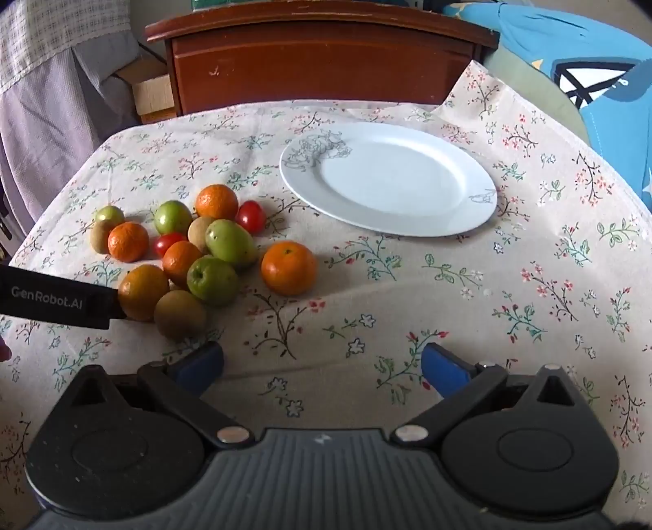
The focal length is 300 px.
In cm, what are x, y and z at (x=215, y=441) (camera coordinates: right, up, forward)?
(-2.2, -3.5, 5.4)

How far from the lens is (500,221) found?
0.763ft

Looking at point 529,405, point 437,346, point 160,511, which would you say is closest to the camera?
point 160,511

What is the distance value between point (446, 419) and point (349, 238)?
0.534ft

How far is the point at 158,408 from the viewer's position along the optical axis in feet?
0.23

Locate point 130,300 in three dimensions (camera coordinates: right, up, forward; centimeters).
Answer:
(-11.0, -1.5, 14.9)

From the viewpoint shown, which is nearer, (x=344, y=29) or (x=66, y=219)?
(x=66, y=219)

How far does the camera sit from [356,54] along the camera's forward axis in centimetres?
33.1

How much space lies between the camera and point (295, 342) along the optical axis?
160 mm

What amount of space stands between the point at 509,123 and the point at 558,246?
17.1cm

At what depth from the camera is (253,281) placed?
188mm

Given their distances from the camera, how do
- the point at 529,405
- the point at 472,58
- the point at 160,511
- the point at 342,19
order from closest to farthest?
1. the point at 160,511
2. the point at 529,405
3. the point at 342,19
4. the point at 472,58

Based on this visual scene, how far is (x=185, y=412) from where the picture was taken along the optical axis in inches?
2.47

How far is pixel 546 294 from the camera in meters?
0.18

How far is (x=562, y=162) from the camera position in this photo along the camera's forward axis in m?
0.22

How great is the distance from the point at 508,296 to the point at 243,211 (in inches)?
7.79

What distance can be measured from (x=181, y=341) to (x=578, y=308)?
27.8 centimetres

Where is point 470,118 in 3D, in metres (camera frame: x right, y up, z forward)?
(0.211, 0.221, 0.353)

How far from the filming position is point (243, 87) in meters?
0.36

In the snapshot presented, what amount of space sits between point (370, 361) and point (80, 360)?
179 mm

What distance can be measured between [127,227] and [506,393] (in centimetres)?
23.9

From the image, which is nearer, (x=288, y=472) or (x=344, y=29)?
(x=288, y=472)

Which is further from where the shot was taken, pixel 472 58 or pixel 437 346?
pixel 472 58
